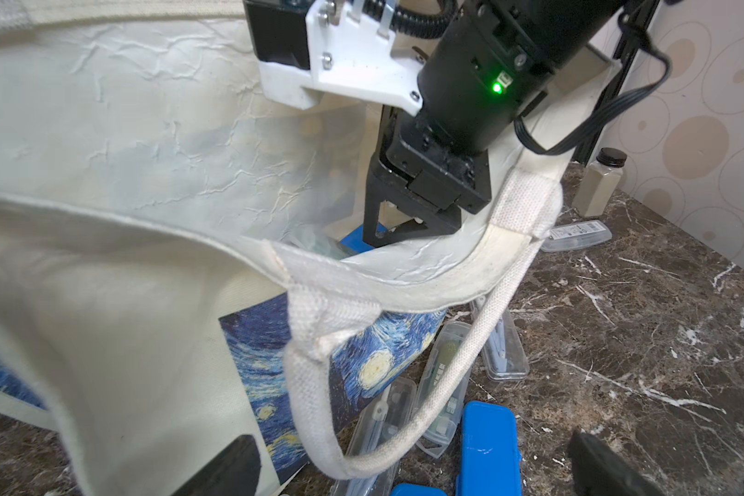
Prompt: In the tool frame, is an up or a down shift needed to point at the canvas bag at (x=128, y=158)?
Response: The gripper should go up.

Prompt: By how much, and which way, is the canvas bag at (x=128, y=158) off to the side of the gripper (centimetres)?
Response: 17.2 centimetres left or so.

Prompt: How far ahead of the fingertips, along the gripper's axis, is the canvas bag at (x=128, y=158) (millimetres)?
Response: It's 135 millimetres.

